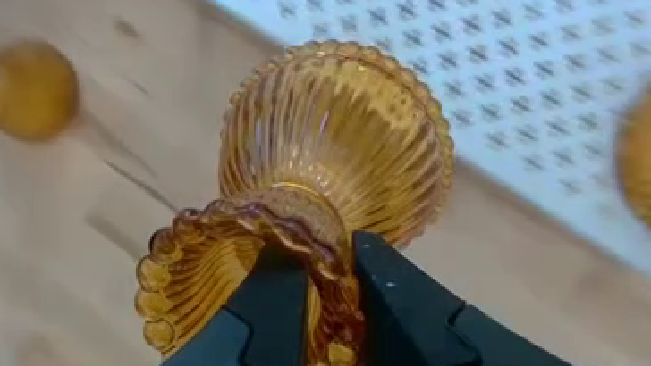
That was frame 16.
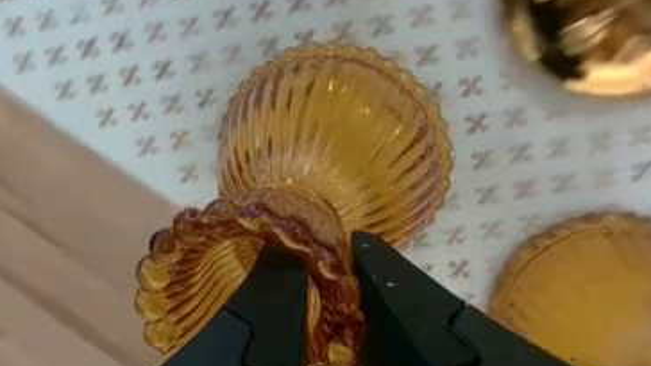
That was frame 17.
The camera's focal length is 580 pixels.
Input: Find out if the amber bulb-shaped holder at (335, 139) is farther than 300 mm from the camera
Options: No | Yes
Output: No
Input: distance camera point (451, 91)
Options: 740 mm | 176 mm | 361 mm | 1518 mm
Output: 176 mm
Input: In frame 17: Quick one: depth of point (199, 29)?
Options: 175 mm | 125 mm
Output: 175 mm
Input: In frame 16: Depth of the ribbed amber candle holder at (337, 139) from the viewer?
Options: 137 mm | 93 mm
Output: 137 mm
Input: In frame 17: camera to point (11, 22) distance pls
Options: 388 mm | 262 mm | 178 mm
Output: 178 mm
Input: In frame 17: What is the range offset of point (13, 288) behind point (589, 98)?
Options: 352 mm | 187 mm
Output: 187 mm
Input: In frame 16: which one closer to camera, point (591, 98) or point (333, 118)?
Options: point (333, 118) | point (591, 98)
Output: point (333, 118)
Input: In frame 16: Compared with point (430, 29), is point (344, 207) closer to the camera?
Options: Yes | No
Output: Yes
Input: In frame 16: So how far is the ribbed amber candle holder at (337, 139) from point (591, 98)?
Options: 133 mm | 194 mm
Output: 133 mm
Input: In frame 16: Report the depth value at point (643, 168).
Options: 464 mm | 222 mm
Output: 222 mm
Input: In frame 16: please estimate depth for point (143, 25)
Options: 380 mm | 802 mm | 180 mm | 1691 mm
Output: 380 mm
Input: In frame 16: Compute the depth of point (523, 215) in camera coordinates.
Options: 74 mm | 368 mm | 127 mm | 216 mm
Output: 368 mm
